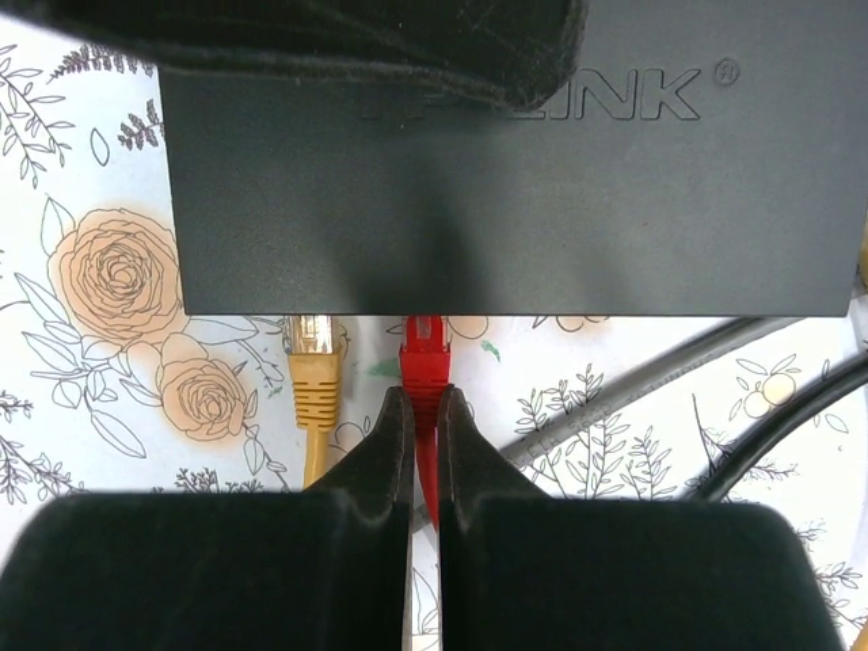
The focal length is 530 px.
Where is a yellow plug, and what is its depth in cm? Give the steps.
Location: (312, 332)
Edges: (294, 402), (339, 396)
Span in pixels = √((339 - 294)² + (402 - 396)²) = 45 px
True span ≈ 1.2 cm
Distance from the camera = focal length × true span / span in pixels = 530 × 1.2 / 45 = 14.1 cm
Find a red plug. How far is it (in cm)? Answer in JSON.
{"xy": [426, 356], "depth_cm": 13.7}
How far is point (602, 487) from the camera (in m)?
0.164
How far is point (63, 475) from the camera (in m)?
0.166
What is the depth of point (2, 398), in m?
0.160
